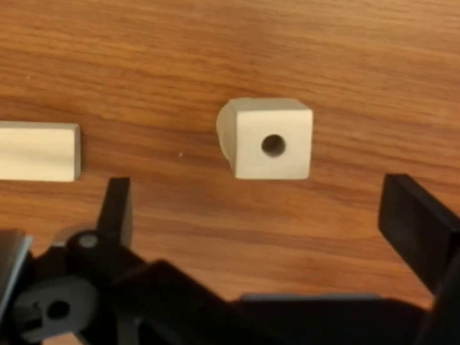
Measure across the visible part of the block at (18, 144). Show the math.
Actual size: about 3.0 cm
Edges: (17, 179), (19, 121)
Size in pixels = sqrt((19 - 17)^2 + (179 - 121)^2) = 58 px
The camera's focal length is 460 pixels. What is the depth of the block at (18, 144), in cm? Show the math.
Depth = focal length * actual size / size in pixels = 460 * 3.0 / 58 = 23.8 cm
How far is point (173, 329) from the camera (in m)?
0.081
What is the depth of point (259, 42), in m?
0.237
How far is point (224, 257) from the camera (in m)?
0.271
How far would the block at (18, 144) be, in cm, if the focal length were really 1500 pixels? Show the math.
Depth = focal length * actual size / size in pixels = 1500 * 3.0 / 58 = 77.6 cm
